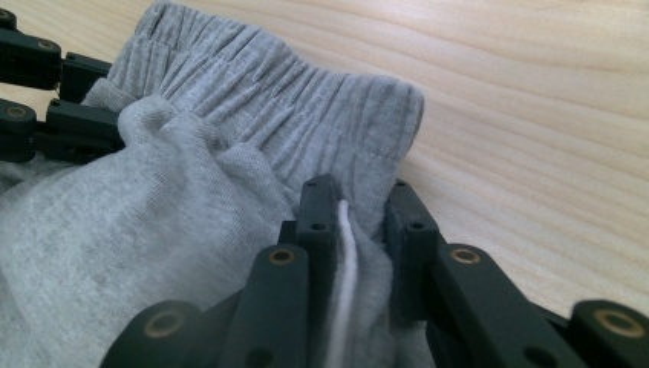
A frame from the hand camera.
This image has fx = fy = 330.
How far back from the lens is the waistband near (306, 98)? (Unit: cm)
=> Approx. 12.5 cm
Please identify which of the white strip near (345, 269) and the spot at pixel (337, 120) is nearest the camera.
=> The white strip near (345, 269)
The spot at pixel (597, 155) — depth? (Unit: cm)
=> Approx. 10.6 cm
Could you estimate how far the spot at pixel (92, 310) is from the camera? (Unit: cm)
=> Approx. 8.0 cm
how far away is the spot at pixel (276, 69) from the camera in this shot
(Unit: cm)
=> Approx. 13.2 cm
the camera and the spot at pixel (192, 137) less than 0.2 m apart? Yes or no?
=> Yes
